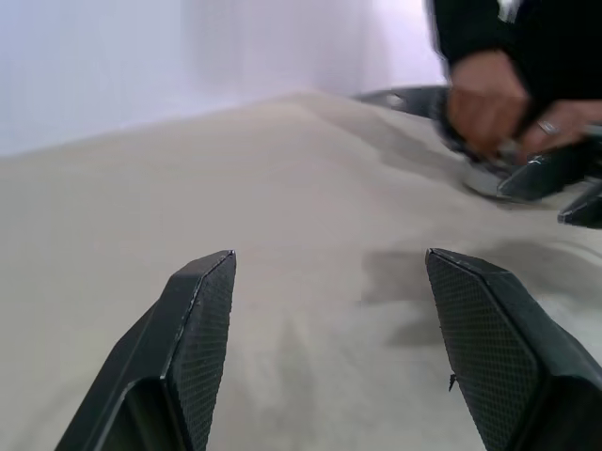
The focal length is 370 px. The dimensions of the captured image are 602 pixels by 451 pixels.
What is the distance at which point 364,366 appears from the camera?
0.740ft

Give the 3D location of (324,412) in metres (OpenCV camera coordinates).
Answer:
(0.016, 0.101, 0.201)

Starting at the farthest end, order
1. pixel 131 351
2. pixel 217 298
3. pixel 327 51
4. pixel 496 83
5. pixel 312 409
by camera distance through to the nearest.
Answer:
pixel 327 51, pixel 496 83, pixel 312 409, pixel 217 298, pixel 131 351

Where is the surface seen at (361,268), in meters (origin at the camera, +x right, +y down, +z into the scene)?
(0.056, 0.033, 0.309)

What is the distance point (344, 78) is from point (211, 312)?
0.900 metres

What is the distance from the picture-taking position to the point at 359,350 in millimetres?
237

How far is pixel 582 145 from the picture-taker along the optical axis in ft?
0.692

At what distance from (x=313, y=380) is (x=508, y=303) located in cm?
17.1

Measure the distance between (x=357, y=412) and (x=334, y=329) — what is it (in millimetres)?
61

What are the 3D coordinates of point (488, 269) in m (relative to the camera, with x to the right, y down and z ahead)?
(0.042, 0.009, 0.078)

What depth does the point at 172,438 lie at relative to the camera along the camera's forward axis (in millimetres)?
63

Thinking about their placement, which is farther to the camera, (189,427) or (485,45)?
(485,45)

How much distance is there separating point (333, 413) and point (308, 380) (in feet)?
0.084

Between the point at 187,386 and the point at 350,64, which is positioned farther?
the point at 350,64

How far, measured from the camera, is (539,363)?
0.059 m

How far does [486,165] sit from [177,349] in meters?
0.451

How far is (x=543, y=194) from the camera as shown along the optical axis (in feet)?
0.686

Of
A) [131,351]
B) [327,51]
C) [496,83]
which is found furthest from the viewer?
[327,51]

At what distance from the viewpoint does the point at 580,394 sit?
0.055m

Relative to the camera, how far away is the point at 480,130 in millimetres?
421

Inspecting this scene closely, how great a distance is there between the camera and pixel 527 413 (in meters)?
0.061

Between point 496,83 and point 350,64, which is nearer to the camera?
point 496,83

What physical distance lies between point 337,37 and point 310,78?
11.2 cm
